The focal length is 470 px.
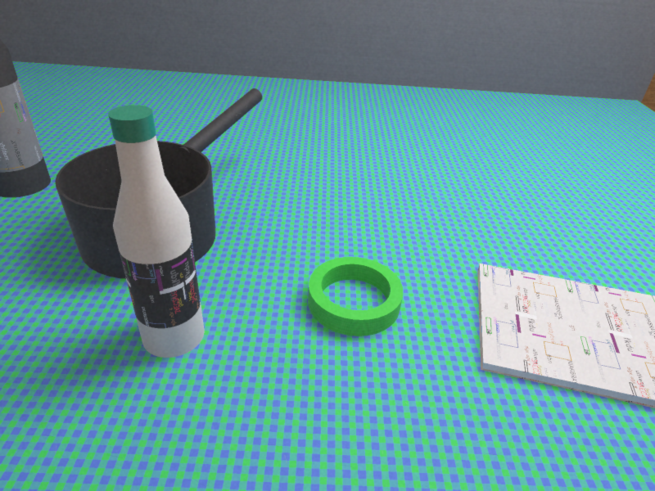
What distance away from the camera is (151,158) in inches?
13.89

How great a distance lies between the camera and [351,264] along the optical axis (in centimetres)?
54.8

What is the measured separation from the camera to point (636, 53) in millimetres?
1120

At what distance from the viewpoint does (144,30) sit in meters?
1.10

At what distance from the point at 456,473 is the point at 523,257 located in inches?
13.04

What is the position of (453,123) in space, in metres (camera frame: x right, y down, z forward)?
(0.265, -0.256, 0.988)

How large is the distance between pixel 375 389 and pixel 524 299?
0.22 metres

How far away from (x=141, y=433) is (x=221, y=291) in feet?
0.59

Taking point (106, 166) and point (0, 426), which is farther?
point (106, 166)

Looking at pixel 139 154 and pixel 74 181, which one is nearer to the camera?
pixel 139 154

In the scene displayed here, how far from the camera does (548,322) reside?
0.51 m

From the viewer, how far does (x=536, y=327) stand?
0.50 metres

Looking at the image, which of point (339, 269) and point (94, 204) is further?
point (94, 204)

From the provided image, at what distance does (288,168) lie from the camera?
0.78m

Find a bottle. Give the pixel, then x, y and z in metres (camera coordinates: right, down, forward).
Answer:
(154, 240), at (-0.137, -0.004, 0.373)

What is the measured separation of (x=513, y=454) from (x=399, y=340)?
146mm

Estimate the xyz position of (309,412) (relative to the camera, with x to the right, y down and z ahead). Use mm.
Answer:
(-15, 147, 414)

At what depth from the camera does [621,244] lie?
65.7 centimetres
